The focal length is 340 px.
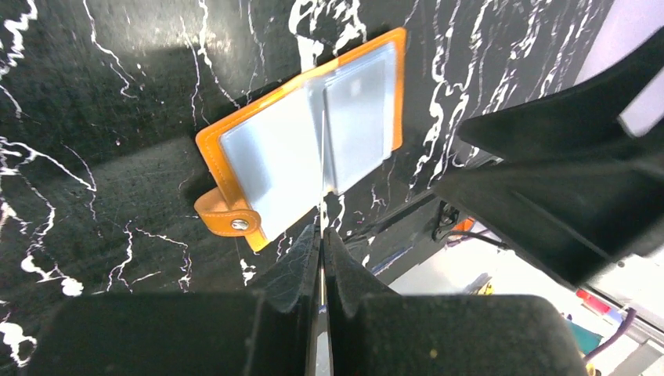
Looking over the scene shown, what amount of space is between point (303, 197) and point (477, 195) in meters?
0.12

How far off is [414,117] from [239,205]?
18.1 centimetres

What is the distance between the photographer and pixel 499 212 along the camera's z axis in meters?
0.17

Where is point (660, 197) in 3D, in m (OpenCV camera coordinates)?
(0.131, 0.002, 0.131)

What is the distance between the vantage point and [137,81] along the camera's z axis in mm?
152

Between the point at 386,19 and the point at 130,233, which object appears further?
the point at 386,19

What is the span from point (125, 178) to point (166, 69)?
0.193ft

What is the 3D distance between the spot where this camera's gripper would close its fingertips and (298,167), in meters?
0.09

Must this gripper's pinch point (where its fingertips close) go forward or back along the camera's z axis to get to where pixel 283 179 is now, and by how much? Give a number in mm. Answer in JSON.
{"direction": "forward", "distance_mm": 73}

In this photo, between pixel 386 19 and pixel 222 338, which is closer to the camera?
pixel 222 338

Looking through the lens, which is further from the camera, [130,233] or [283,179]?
[283,179]

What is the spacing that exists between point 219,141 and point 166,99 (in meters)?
0.03

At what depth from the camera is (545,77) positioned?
0.46 m

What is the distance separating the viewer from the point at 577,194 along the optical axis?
5.72 inches

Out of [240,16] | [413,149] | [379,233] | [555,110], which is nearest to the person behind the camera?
[240,16]

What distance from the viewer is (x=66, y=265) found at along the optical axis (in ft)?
0.57

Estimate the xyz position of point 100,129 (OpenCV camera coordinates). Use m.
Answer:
(-0.102, -0.028, 0.152)

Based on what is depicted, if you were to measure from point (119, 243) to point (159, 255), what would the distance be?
0.03 meters

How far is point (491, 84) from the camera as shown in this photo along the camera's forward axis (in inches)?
14.45

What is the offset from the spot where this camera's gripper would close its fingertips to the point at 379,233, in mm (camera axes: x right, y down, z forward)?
(63, 29, 234)

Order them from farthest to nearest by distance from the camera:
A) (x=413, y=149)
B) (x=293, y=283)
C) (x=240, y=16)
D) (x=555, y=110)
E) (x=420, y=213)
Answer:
(x=420, y=213)
(x=413, y=149)
(x=555, y=110)
(x=240, y=16)
(x=293, y=283)

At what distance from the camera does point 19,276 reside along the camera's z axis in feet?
0.53

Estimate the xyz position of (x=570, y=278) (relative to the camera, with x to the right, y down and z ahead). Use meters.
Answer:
(0.115, 0.041, 0.158)

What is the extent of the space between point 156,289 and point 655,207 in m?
0.26

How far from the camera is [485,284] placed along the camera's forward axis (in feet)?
2.96

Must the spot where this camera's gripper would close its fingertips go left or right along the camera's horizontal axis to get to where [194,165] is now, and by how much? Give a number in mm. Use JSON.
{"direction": "left", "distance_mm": 72}

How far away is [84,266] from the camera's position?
180mm
